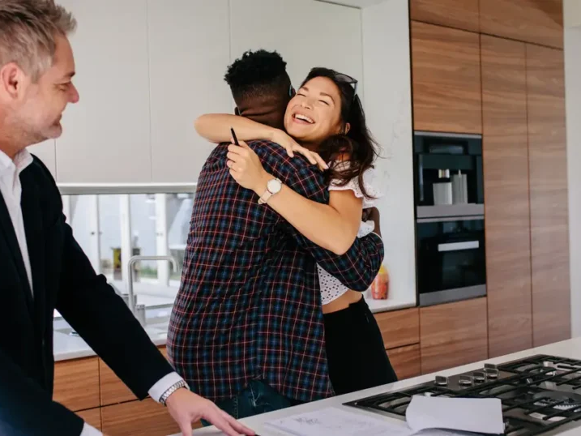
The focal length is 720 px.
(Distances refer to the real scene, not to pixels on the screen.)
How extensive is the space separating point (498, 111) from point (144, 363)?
11.2 ft

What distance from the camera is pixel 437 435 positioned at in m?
1.31

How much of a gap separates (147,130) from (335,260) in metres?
1.66

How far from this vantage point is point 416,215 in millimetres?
3826

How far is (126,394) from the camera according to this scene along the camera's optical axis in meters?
2.76

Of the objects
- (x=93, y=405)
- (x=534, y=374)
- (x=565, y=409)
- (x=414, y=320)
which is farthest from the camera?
(x=414, y=320)

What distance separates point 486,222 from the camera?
4.17 metres

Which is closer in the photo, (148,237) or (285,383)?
(285,383)

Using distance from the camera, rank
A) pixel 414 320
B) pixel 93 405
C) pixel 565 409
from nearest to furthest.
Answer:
pixel 565 409 < pixel 93 405 < pixel 414 320

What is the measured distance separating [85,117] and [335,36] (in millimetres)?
1473

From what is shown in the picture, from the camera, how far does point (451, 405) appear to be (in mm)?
1456

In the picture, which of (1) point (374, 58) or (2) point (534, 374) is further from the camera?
(1) point (374, 58)

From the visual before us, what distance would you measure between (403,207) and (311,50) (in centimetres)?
95

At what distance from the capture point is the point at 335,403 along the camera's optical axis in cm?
155

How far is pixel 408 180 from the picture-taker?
3.81m

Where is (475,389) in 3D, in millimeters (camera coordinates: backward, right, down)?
(-1641, 416, 386)

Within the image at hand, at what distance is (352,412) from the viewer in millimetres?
1477

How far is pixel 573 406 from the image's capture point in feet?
4.93

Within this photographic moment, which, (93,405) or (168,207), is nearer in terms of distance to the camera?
(93,405)

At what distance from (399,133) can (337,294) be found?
217 cm

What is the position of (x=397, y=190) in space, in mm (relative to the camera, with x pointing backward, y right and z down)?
(-3842, 565, -148)

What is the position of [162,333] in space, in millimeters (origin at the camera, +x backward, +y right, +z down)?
(-3078, -549, 495)

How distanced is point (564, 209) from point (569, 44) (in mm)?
1063
